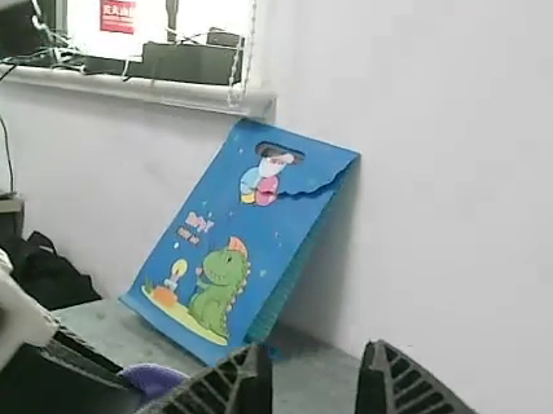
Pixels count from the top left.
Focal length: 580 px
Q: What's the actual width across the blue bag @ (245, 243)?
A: 25.1 centimetres
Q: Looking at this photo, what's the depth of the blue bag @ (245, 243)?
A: 59.2 centimetres
